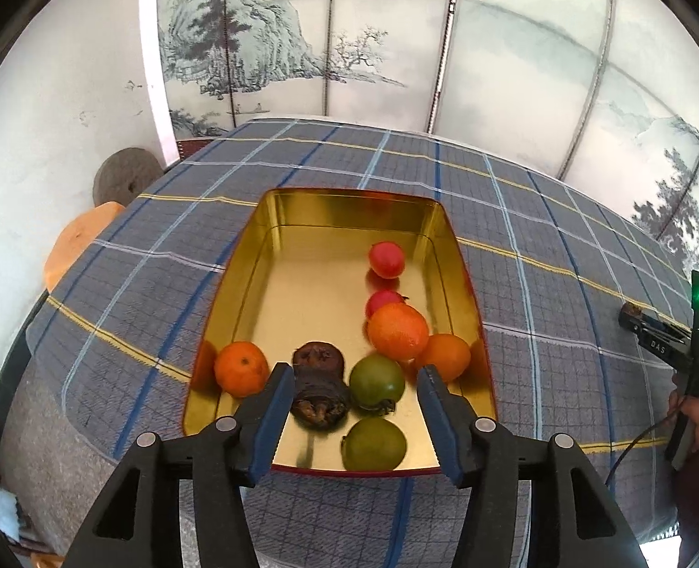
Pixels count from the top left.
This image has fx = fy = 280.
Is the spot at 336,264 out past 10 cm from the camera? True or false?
true
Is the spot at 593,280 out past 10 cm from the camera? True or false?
true
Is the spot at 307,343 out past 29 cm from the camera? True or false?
false
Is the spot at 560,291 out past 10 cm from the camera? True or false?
true
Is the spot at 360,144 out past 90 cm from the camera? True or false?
false
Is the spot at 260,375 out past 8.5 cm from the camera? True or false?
true
